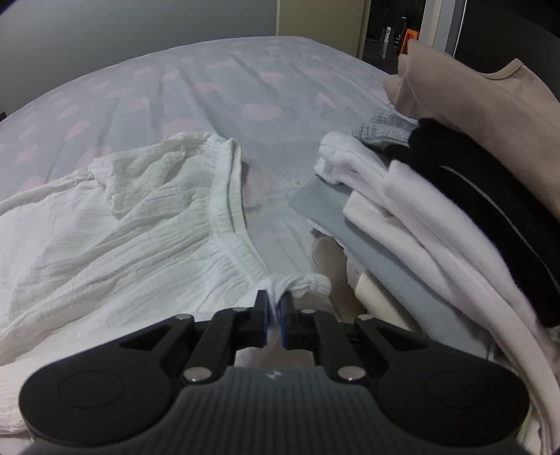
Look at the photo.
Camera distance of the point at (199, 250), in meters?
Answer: That's 0.225m.
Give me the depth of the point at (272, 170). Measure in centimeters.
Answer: 30.4cm.
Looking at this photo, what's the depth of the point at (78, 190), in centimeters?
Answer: Estimated at 27.9cm.
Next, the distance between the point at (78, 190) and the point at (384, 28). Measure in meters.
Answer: I get 3.959m.
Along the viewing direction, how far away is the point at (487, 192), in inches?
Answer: Approximately 2.9in.
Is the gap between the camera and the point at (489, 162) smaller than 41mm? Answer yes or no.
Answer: no
